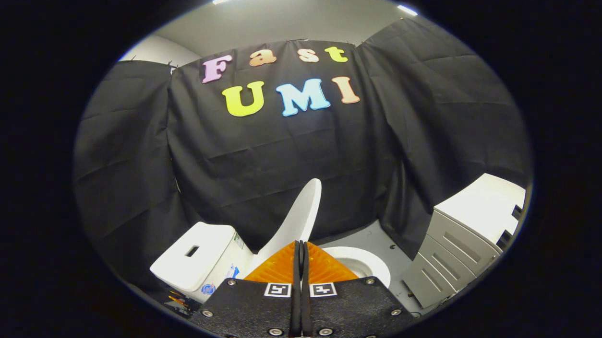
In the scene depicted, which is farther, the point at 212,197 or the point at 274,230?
the point at 274,230

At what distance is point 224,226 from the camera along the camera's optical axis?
0.51 m

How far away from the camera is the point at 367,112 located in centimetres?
115.9

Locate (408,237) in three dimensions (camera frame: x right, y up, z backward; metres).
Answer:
(0.891, -0.635, -0.958)

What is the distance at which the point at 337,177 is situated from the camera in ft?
3.95

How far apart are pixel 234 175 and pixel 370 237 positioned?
1.29 meters

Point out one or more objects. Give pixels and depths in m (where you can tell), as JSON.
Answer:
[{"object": "white toilet lid", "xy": [299, 217]}, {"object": "tank", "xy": [198, 256], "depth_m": 0.318}]

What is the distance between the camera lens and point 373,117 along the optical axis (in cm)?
113.9

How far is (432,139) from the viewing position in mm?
765

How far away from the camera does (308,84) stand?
109.4 centimetres

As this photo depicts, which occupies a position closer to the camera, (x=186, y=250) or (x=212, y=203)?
(x=186, y=250)

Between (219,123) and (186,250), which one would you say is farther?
(219,123)

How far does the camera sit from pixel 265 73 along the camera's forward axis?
1.05 meters

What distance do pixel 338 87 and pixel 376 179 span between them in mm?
954

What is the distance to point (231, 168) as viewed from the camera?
1.06 meters

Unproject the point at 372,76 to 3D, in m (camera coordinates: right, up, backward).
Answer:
(0.622, 0.948, -1.057)

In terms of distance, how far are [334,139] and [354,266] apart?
3.274 ft

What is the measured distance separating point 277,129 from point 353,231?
1216mm
